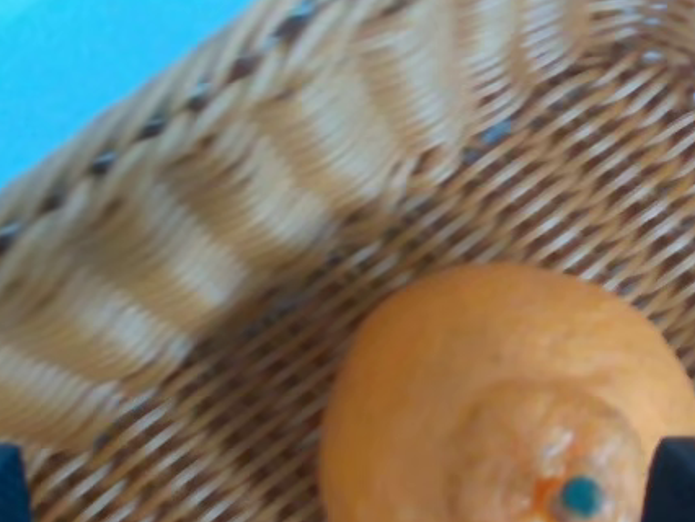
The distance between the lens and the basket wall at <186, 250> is 20.2 centimeters.
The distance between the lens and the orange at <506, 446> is 17.7 centimeters.
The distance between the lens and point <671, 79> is 25.9 centimeters.
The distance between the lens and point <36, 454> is 23.5 centimeters.
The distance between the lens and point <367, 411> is 19.4 centimeters.
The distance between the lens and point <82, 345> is 20.7 centimeters.
